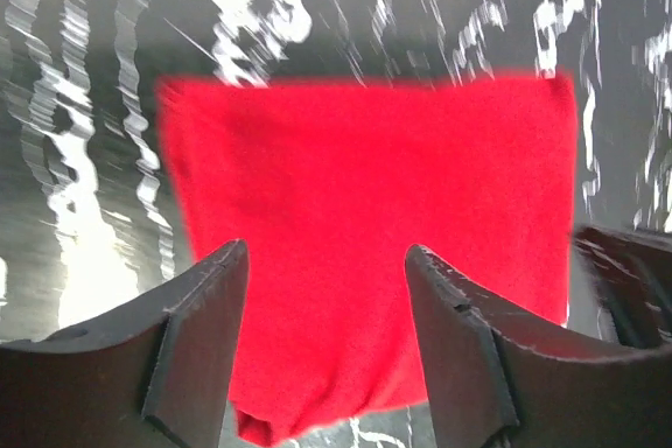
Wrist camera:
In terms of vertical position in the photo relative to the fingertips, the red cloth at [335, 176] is further up.
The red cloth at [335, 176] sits 5.4 inches from the gripper's fingertips.
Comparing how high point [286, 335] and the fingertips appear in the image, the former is lower.
